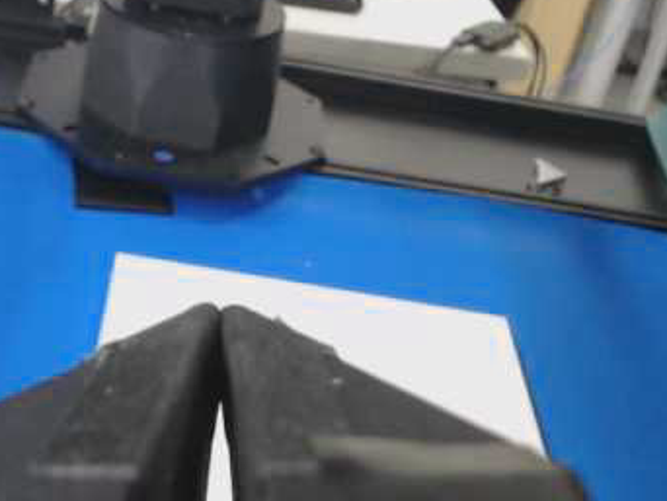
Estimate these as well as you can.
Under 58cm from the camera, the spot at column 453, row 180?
No

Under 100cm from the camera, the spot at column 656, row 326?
Yes

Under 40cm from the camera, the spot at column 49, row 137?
No

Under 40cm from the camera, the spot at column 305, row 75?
No

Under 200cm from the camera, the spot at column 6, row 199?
Yes

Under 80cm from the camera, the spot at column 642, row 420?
Yes

